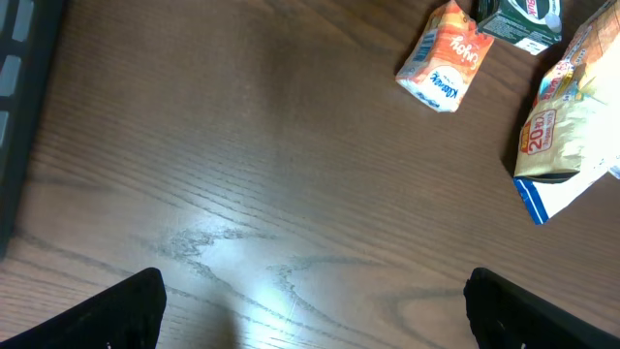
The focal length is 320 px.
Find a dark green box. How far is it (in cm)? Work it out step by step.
Position in the image: (524, 19)
Endpoints: (478, 27), (561, 27)
Span in pixels = 561 - 478 = 83 px
Actual span ~ 6.3 cm
Depth = focal length * actual span / span in pixels = 320 * 6.3 / 83 = 24.3 cm
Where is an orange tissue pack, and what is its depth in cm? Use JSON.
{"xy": [445, 63], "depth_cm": 24.3}
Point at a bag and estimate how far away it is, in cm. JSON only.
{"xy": [572, 115], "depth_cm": 24.1}
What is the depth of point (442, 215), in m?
0.30
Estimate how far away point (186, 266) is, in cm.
28.1
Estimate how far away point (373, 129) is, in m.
0.28
